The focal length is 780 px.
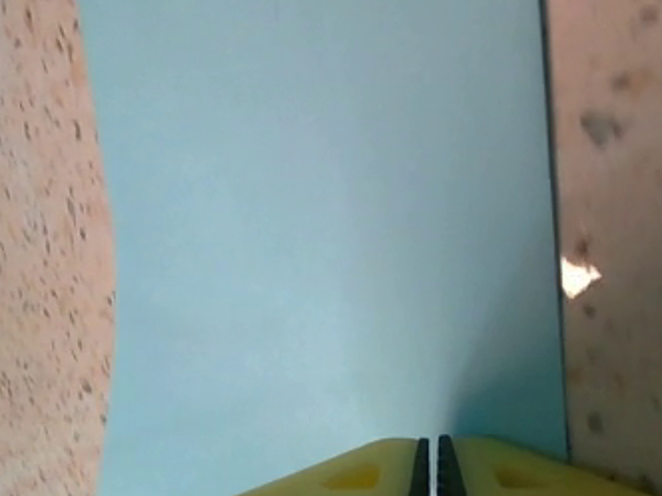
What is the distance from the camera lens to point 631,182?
2.68 inches

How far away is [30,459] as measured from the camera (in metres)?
0.222

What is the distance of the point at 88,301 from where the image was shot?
16.7 cm

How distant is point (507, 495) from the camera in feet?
0.242

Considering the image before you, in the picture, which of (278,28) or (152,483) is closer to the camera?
(278,28)

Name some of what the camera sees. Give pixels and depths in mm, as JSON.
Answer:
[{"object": "paper", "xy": [304, 60], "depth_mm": 99}, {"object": "small white fleck", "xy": [579, 277], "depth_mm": 75}]

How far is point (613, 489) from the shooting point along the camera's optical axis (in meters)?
0.074

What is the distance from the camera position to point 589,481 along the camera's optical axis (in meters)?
0.076

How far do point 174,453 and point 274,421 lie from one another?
0.038m

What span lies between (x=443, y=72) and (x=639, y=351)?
35mm

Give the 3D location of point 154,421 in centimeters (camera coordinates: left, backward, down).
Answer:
(3.3, -15.8, 3.3)

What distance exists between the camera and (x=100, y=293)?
0.532ft

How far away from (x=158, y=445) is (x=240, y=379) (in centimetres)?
3.9

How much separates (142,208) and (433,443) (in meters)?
0.069

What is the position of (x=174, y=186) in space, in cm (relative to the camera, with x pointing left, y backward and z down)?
(2.5, -13.0, -1.0)

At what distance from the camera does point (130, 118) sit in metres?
0.135

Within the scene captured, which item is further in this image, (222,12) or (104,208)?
(104,208)

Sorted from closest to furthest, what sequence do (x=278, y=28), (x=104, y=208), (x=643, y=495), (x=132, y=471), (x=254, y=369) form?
(x=643, y=495) → (x=278, y=28) → (x=254, y=369) → (x=104, y=208) → (x=132, y=471)
